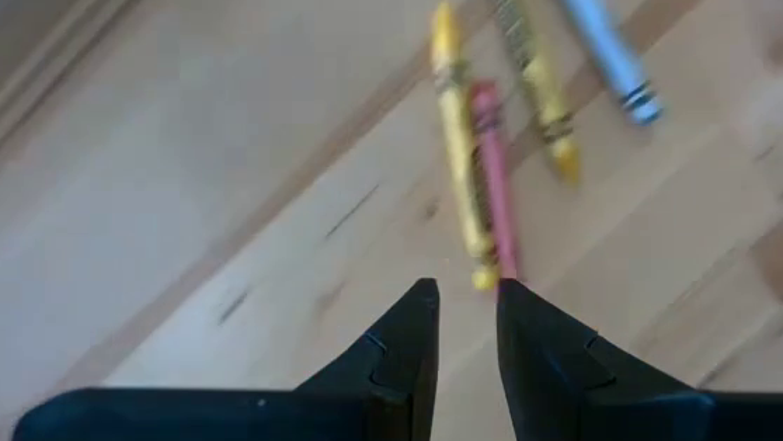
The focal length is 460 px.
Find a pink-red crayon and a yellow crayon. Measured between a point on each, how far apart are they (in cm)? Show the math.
Pink-red crayon: pixel (484, 93), depth ≈ 14.1 cm
Yellow crayon: pixel (449, 73), depth ≈ 13.8 cm
Difference in the image plane ≈ 1.2 cm
Depth difference = 14.1 - 13.8 = 0.3 cm
Distance = sqrt(difference in the image plane^2 + depth difference^2) = sqrt(1.2^2 + 0.3^2) = 1.2 cm
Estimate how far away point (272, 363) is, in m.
0.159
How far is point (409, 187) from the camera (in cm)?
15.1
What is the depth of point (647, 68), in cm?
15.7
